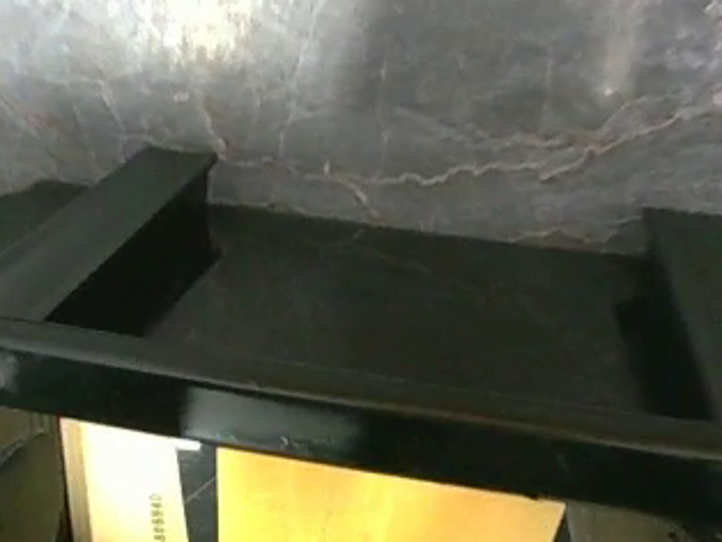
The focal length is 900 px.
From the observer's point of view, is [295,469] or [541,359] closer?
[541,359]

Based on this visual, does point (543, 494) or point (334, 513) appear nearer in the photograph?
point (543, 494)

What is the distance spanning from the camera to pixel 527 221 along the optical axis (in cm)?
16.7

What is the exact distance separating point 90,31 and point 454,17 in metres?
0.07

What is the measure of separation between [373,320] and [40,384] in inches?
2.02

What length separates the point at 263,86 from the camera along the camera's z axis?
16.5cm

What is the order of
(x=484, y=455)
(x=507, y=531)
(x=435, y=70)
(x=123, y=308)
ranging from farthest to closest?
(x=507, y=531), (x=435, y=70), (x=123, y=308), (x=484, y=455)

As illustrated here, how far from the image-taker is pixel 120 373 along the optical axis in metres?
0.10

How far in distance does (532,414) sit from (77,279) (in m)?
0.06

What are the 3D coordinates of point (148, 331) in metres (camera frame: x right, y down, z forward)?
(-0.030, 0.009, 0.124)

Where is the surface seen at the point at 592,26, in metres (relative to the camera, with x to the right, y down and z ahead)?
(0.038, -0.040, 0.152)

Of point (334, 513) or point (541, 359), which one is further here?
point (334, 513)

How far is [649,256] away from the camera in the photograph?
15.2 cm

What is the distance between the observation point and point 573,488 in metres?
0.10

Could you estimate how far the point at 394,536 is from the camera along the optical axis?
179 millimetres

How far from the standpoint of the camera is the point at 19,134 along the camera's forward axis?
0.18m

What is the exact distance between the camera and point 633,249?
0.544 ft

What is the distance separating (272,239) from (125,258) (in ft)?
0.13

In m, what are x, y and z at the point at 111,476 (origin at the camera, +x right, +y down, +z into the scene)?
(-0.054, 0.045, 0.190)

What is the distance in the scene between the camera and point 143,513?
0.19 m

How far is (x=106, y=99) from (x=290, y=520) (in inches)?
3.53

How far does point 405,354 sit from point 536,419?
0.106ft

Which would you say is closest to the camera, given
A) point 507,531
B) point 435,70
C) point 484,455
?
point 484,455
